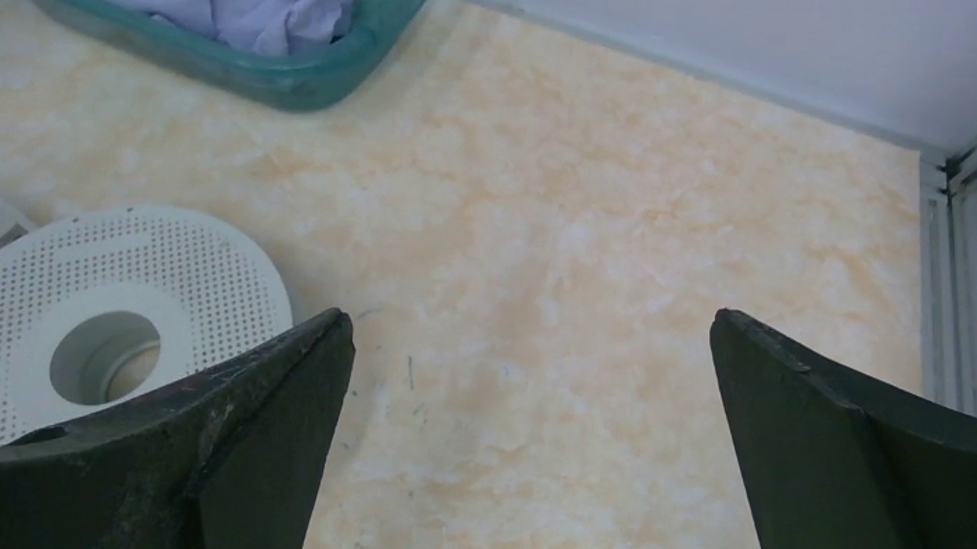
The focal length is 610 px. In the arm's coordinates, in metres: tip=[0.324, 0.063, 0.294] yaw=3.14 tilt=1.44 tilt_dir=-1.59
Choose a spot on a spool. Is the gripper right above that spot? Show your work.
Spool: at (131, 296)
Where the gripper would land: (480, 505)
Gap right in the image ≈ -0.214 m
Gap up in the image ≈ 0.098 m
Image right, in the arm's axes = (cos(yaw), sin(yaw)) = (cos(3.14), sin(3.14)) = (-1.000, 0.002)
Image up, in the arm's axes = (-sin(yaw), cos(yaw)) = (-0.002, -1.000)
Move = gap right · image right + gap up · image up = -0.214 · (-1.000, 0.002) + 0.098 · (-0.002, -1.000) = (0.214, -0.098) m
Goal = tip + move = (0.324, 0.063) + (0.214, -0.098) = (0.538, -0.035) m
Distance to move = √(0.214² + (-0.098)²) = 0.235 m
Lined up (within 0.02 m)? 0.235 ≥ 0.02, so no
